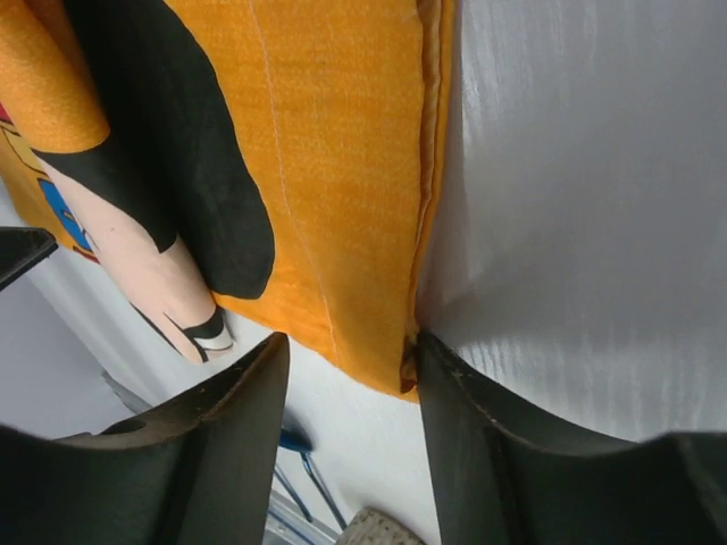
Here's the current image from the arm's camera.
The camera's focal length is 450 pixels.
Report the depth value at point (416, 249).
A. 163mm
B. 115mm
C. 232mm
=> B.
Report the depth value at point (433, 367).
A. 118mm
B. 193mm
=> A.
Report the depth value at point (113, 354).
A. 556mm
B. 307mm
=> A.
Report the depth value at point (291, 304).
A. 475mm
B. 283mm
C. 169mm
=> C.
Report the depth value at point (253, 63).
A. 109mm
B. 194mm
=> A.
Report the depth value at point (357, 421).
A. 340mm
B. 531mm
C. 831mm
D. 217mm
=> D.
